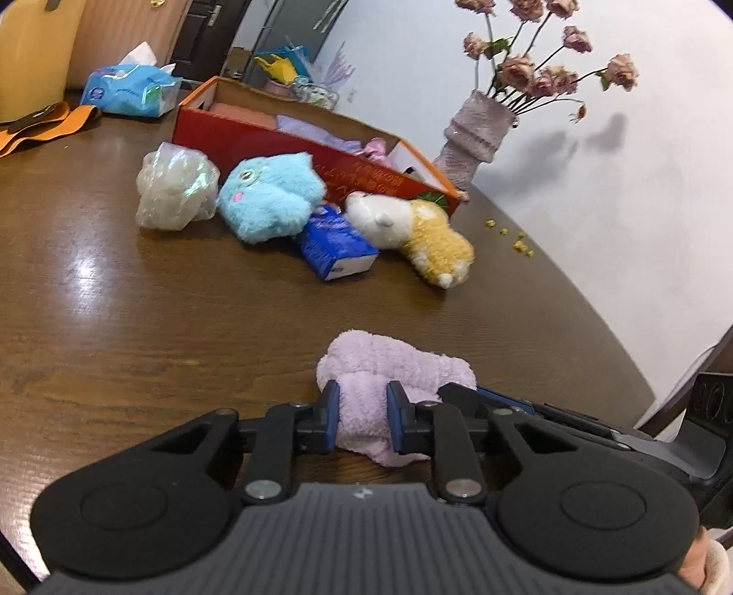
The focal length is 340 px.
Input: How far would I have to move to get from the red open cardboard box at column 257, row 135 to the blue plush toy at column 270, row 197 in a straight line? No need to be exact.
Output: 3 in
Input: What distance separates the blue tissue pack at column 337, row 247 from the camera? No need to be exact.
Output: 10 in
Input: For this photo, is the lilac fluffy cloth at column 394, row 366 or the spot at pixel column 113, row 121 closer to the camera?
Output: the lilac fluffy cloth at column 394, row 366
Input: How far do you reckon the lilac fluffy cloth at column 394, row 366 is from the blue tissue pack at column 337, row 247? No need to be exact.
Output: 5 in
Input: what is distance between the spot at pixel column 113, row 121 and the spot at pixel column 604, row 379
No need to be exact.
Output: 30 in
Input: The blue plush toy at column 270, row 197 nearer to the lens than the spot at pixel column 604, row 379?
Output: yes
